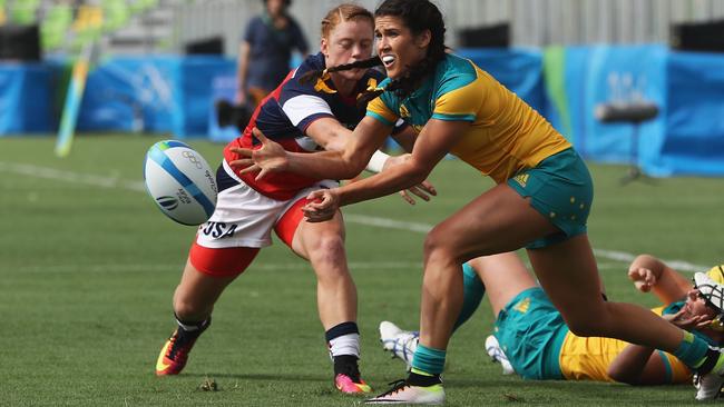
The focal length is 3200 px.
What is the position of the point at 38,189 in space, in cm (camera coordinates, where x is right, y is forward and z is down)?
(-411, 4059, -18)

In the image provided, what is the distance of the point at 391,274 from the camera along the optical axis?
24.0 m

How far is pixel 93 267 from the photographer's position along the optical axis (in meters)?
24.9

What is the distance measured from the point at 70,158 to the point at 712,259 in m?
30.7

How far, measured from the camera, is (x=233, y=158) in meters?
15.9

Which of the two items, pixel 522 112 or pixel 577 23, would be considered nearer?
pixel 522 112

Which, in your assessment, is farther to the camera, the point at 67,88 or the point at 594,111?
the point at 67,88

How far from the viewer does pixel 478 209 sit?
42.6ft

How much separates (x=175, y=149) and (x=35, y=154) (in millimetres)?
42344

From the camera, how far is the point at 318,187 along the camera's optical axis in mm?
15820

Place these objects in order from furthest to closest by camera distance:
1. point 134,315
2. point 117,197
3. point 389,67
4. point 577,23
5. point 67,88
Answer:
1. point 67,88
2. point 577,23
3. point 117,197
4. point 134,315
5. point 389,67

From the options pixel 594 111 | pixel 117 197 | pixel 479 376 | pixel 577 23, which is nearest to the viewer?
pixel 479 376

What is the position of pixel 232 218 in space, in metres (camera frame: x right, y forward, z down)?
(-0.63, 15.62, 0.07)

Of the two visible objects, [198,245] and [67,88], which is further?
[67,88]

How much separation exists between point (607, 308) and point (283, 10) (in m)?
25.6

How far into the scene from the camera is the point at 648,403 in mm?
13625

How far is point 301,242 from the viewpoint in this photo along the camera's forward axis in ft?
49.7

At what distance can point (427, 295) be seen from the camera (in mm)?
13031

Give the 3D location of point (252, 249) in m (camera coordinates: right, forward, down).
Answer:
(-0.54, 15.69, 0.23)

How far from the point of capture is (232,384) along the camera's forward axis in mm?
14789

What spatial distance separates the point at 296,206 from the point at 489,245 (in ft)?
8.88

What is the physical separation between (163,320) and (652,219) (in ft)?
43.5

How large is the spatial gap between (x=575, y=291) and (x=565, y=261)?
0.14m
